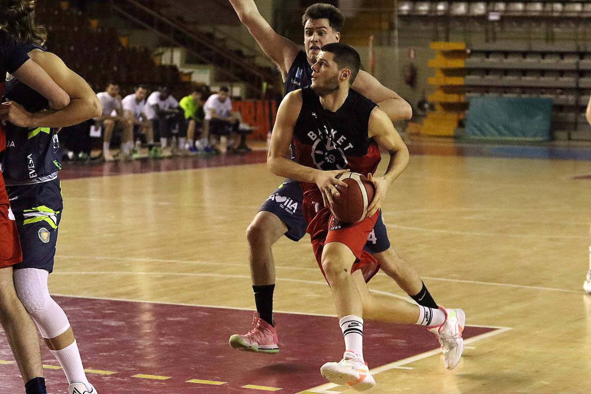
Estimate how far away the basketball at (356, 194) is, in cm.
756.0
